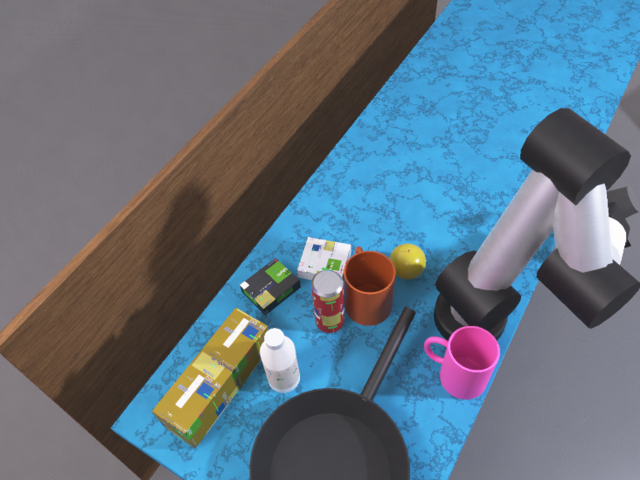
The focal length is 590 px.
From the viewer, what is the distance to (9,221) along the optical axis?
216.3 centimetres

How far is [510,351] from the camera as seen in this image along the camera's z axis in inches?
69.61

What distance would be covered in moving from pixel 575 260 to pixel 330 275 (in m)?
0.370

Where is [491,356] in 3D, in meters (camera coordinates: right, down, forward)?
(0.274, 0.185, 0.943)

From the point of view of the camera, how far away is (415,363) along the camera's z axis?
3.336ft

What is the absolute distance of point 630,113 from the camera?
2.336 metres

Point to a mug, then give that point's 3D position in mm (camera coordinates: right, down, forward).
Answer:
[471, 356], at (258, 198, 1005)

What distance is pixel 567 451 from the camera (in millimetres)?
1591

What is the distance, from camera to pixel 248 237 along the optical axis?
1.534 meters

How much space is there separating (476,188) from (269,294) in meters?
0.496

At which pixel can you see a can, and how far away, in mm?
[328,301], 962 mm

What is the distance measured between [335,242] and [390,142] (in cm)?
32.4

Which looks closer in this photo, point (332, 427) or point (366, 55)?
point (332, 427)

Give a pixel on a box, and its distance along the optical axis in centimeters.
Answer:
(212,379), 93.9 centimeters

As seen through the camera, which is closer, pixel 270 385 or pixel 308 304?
pixel 270 385

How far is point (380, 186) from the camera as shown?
125.7 cm

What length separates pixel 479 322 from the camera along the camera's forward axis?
0.933 metres

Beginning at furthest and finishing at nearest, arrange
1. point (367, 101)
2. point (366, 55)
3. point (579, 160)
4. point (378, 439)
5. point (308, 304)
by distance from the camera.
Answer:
point (367, 101) > point (366, 55) > point (308, 304) > point (378, 439) > point (579, 160)

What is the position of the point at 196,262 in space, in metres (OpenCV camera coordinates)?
(-0.286, 0.053, 1.351)

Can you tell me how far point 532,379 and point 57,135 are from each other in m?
2.038
